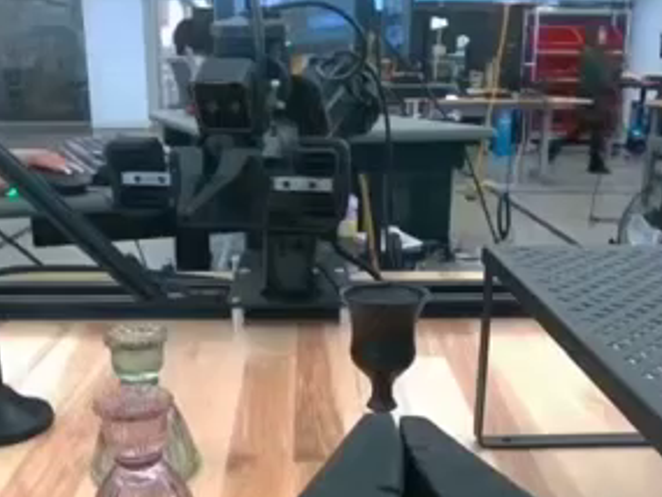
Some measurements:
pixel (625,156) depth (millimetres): 4453
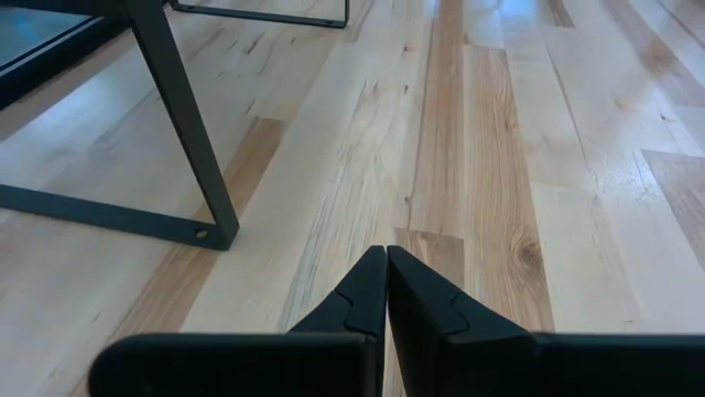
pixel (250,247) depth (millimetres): 204
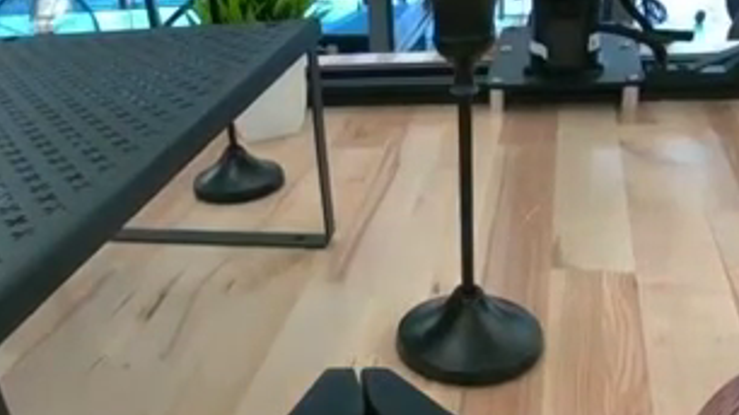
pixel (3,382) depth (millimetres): 380
